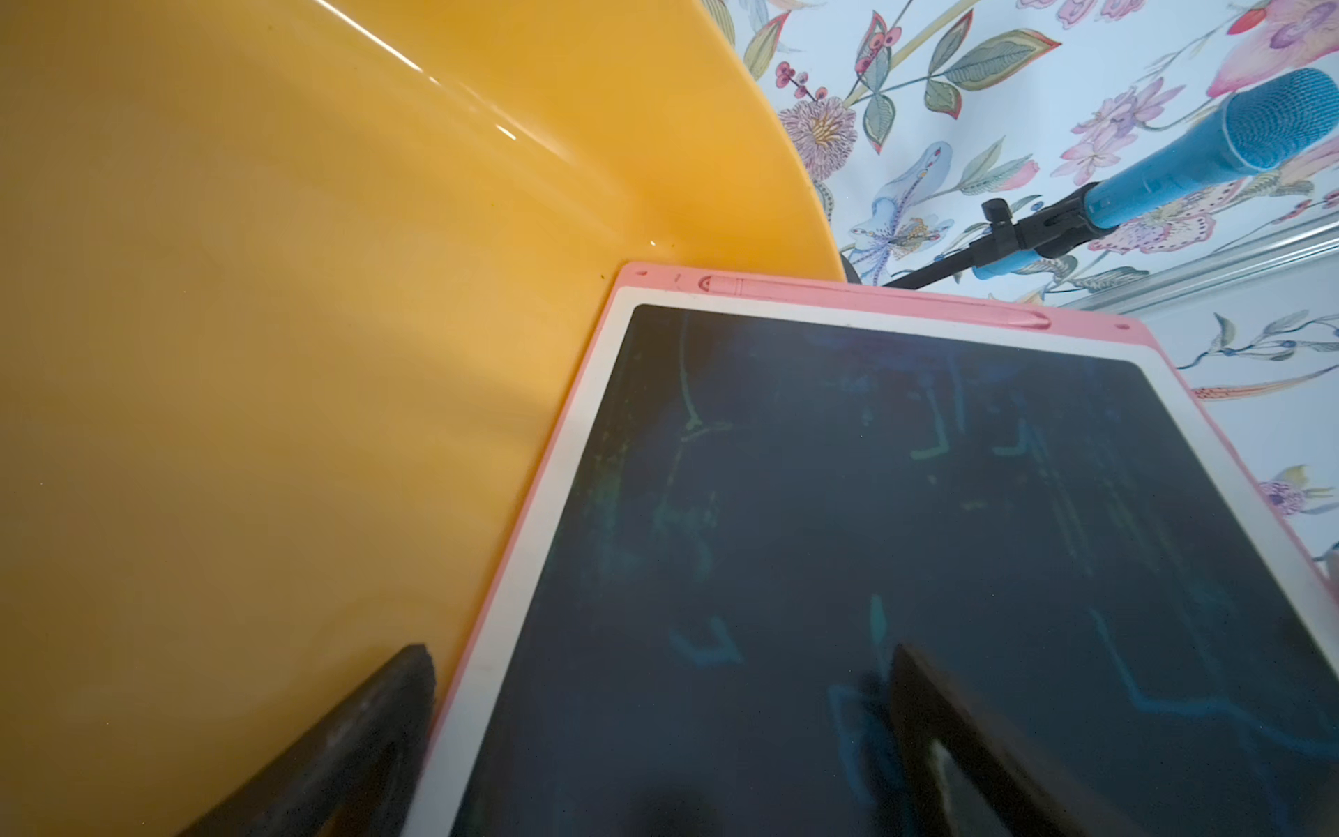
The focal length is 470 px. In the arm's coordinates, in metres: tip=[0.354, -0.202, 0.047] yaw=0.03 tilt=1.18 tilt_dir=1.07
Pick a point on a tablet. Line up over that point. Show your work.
Tablet: pixel (839, 472)
Where the gripper would land: (660, 673)
Gap right in the picture ~ 0.034 m
Gap up in the picture ~ 0.042 m
Picture right, in the arm's axes = (cos(yaw), sin(yaw)) = (cos(0.03), sin(0.03)) = (1.000, 0.030)
Picture up, in the arm's axes = (-sin(yaw), cos(yaw)) = (-0.030, 1.000)
Move = gap right * picture right + gap up * picture up = 0.034 * (1.000, 0.030) + 0.042 * (-0.030, 1.000) = (0.033, 0.043) m
Target = tip + move = (0.354, -0.202) + (0.033, 0.043) = (0.387, -0.159) m
Length of the move = sqrt(0.033**2 + 0.043**2) = 0.054 m
Lined up before moving (within 0.02 m)? 0.054 >= 0.02, so no
